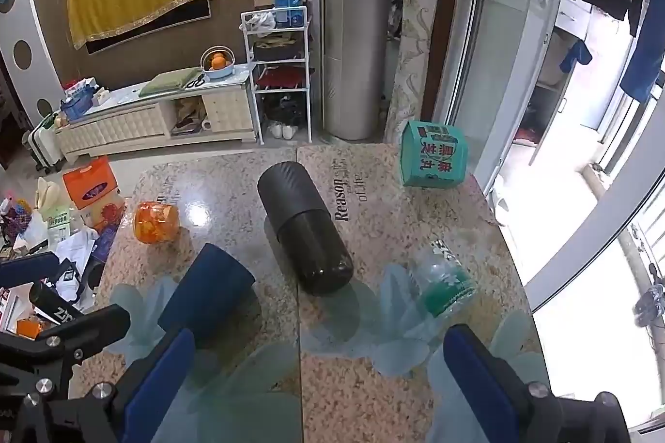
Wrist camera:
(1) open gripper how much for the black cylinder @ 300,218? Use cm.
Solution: 7.0
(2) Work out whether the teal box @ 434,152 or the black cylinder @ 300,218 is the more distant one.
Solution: teal box
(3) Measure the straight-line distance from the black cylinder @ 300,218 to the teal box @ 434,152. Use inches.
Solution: 8.7
